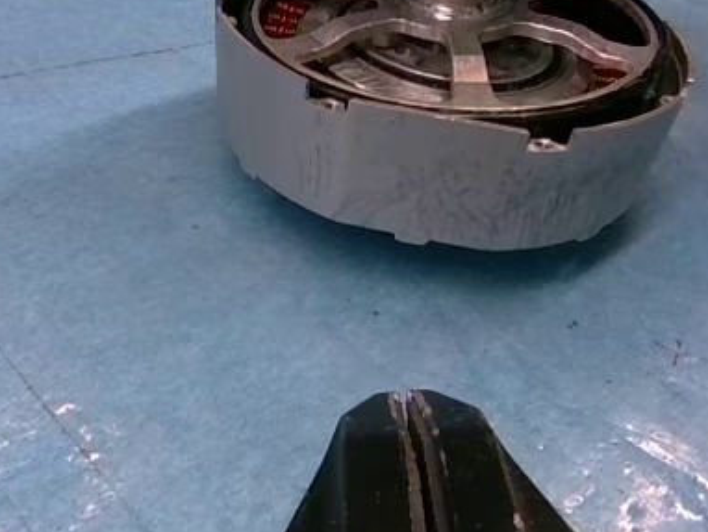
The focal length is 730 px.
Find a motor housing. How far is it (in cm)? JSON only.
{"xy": [447, 128], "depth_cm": 11.6}
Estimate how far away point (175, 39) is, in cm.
19.6
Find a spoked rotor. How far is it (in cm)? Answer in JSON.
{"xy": [455, 26], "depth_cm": 14.1}
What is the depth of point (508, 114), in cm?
11.9
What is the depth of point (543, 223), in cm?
12.9
